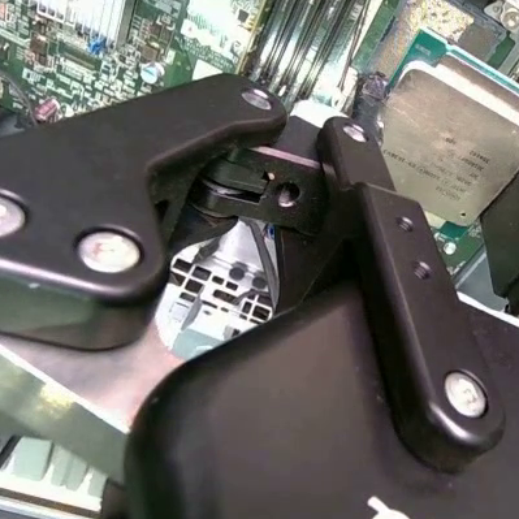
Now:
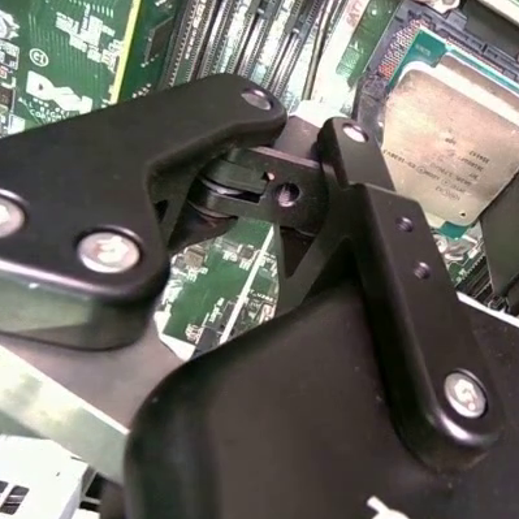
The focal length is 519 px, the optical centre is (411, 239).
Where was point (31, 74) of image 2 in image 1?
[185, 21]
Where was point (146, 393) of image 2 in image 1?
on the gripper
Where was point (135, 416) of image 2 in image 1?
on the gripper
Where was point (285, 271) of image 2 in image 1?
on the gripper
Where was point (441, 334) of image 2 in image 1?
on the gripper
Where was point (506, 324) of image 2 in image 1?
on the gripper
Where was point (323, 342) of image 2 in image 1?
on the gripper
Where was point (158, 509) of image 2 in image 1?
on the gripper
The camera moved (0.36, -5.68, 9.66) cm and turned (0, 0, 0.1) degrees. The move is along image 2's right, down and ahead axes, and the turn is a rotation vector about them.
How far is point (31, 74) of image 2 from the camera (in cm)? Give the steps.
Match in image 1: (185, 21)
Lens distortion: too large to triangulate
Depth ≈ 15.3 cm
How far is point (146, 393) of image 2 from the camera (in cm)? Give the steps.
Match in image 1: it moves with the camera, so can't triangulate
Depth ≈ 6.3 cm
